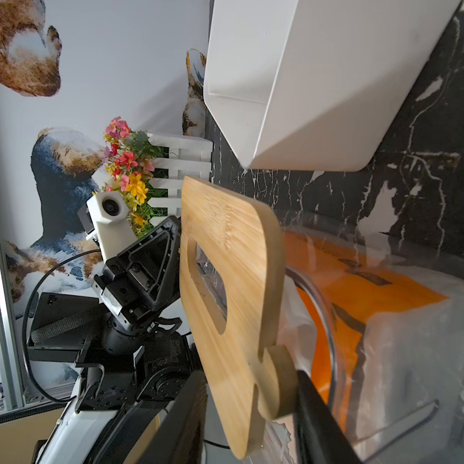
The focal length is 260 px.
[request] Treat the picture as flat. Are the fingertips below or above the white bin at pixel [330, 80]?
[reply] below
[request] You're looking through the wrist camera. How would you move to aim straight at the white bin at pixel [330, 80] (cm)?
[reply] right: 4.1 and up: 9.5
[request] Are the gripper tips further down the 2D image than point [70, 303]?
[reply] yes
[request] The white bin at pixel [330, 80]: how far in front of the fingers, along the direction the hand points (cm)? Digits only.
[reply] 9.3
